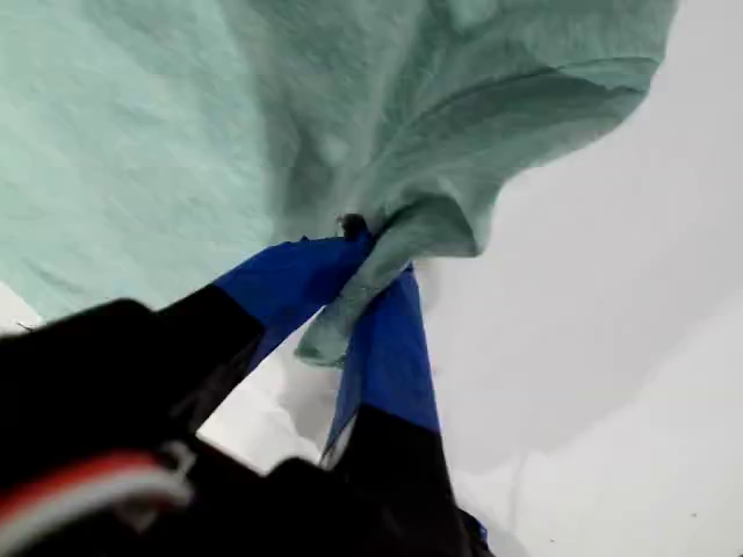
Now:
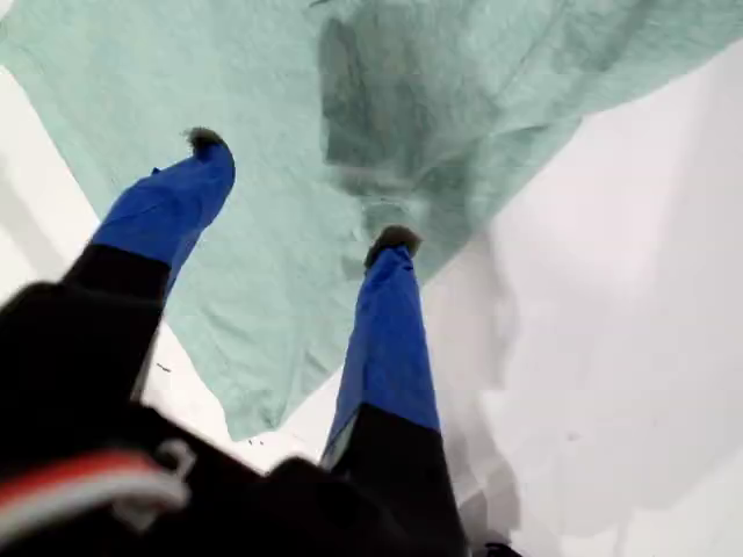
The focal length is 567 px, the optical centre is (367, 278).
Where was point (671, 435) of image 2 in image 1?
[533, 323]
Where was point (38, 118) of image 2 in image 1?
out of view
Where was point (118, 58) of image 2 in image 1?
out of view
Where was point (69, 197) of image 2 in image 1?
out of view
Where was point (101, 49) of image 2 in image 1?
out of view
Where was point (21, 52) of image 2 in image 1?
out of view
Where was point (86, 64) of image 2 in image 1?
out of view
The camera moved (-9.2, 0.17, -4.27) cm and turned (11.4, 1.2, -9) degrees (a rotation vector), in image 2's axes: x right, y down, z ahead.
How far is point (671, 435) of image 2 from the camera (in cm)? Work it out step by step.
In image 1: (533, 323)
Lens distortion: small
With the camera's turn undone = (533, 323) rotated by (-11.4, -1.2, 9) degrees = (508, 465)
Parallax in x = 508 − 671 = -163 px
Pixels from centre = 508 − 367 = 141 px
Depth = (focal length × move right − pixels from centre × move ahead) ÷ parallax = (567 × (-9.2) − 141 × (-4.27)) ÷ (-163) = (-5216.4 − (-602.07)) ÷ (-163) = -4614.33 ÷ (-163) = 28.3 cm
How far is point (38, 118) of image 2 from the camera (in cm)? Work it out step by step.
In image 1: out of view, so can't triangulate
Depth ≈ 32.6 cm
